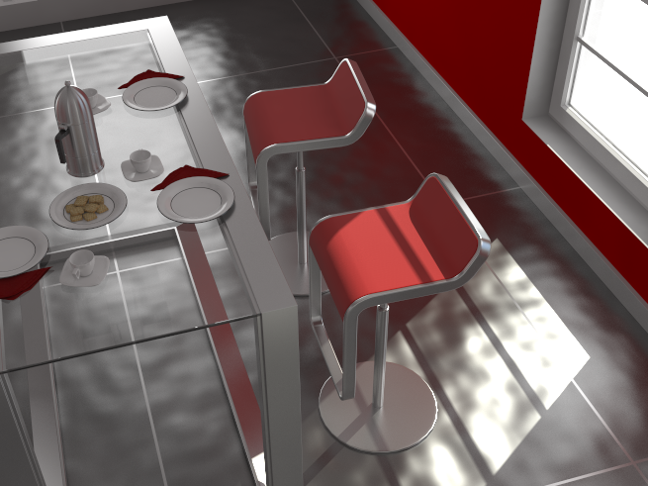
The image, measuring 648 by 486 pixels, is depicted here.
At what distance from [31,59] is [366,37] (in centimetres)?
269

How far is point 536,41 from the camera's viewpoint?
150 inches

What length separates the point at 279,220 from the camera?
3.98 m

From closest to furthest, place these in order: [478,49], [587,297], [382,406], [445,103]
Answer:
1. [382,406]
2. [587,297]
3. [478,49]
4. [445,103]

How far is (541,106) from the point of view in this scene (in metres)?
4.04

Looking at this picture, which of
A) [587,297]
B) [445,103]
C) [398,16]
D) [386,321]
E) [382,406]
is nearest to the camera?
[386,321]

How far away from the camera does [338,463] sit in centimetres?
295

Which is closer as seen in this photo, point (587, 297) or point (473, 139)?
point (587, 297)

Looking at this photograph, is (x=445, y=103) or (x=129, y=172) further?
(x=445, y=103)

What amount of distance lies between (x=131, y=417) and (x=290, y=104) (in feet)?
4.27

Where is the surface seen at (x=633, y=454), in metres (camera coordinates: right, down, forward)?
(1.02, 0.70, 3.00)

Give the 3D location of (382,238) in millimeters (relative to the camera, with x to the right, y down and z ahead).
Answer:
(177, -15, 2707)

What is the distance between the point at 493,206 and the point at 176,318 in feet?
7.56

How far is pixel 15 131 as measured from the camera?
8.92ft

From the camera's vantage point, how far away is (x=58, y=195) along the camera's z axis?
243 centimetres

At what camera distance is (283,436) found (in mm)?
2393

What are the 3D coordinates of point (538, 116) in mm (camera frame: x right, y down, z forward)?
(967, -573, 4075)

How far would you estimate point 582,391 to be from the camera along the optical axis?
3209mm

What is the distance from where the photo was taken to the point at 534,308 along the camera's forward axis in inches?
139

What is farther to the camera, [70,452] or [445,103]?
[445,103]

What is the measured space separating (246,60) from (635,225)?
257cm

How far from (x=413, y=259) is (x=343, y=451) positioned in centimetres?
78

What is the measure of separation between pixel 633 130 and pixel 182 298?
214 centimetres
